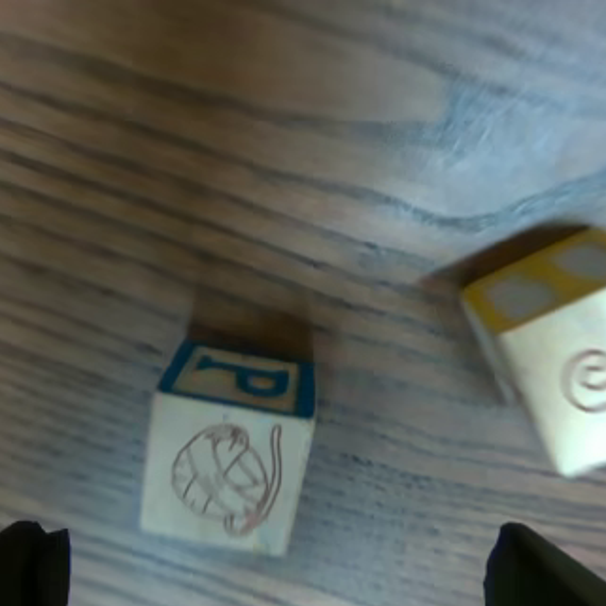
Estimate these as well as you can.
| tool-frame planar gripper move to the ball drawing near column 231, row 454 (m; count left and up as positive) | [0.004, 0.005] |
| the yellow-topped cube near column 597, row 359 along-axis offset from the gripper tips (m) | 0.017 |
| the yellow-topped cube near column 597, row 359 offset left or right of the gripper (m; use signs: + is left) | -0.056 |
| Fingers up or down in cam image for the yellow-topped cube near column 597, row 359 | up |
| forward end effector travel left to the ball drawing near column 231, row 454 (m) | 0.020 |
